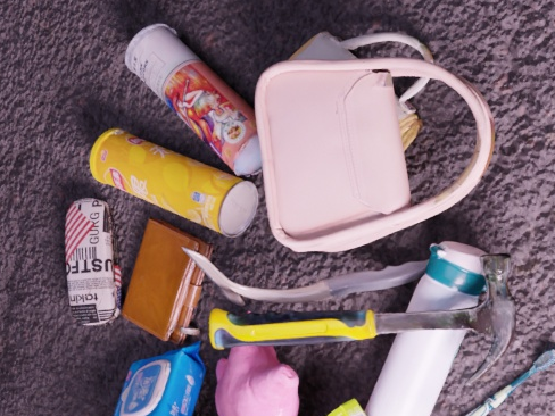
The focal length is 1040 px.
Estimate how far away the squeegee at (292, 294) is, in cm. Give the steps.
Edges: (184, 253), (427, 265)
Real size across the view ≈ 25.8 cm
Apparent size = √((427 − 184)² + (265 − 253)²) = 243 px
Distance = focal length × real size ÷ apparent size = 1040 × 25.8 ÷ 243 = 110.4 cm
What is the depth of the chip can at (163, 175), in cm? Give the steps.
Edges: (91, 147), (255, 216)
Real size across the view ≈ 21.3 cm
Apparent size = √((255 − 91)² + (216 − 147)²) = 178 px
Distance = focal length × real size ÷ apparent size = 1040 × 21.3 ÷ 178 = 124.4 cm
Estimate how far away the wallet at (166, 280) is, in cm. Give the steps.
Edges: (182, 231), (150, 333)
Real size across the view ≈ 13.1 cm
Apparent size = √((182 − 150)² + (333 − 231)²) = 107 px
Distance = focal length × real size ÷ apparent size = 1040 × 13.1 ÷ 107 = 127.3 cm
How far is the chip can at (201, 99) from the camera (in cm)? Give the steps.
Edges: (132, 38), (261, 164)
Real size across the view ≈ 21.2 cm
Apparent size = √((261 − 132)² + (164 − 38)²) = 180 px
Distance = focal length × real size ÷ apparent size = 1040 × 21.2 ÷ 180 = 122.5 cm
